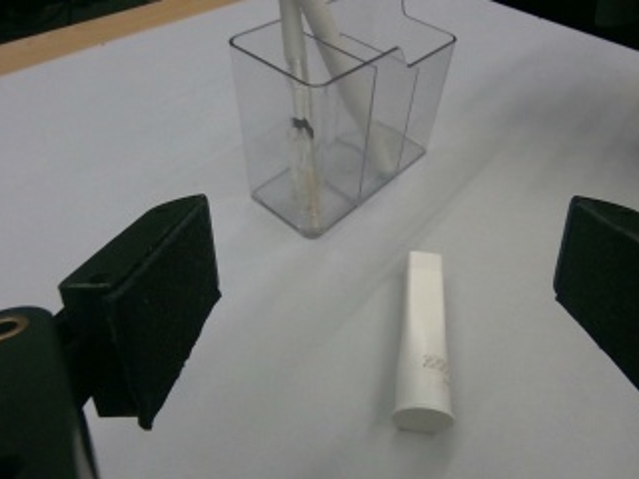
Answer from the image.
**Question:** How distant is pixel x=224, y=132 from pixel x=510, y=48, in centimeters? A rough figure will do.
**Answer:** 31 cm

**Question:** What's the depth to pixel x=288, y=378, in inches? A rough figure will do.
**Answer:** 8 in

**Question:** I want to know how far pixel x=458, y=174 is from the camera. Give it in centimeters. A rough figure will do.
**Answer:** 31 cm

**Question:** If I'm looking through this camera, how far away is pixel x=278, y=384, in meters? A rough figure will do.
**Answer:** 0.21 m

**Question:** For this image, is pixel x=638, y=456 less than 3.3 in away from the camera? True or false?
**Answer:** false

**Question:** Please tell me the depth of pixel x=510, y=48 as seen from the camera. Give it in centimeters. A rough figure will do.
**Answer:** 44 cm

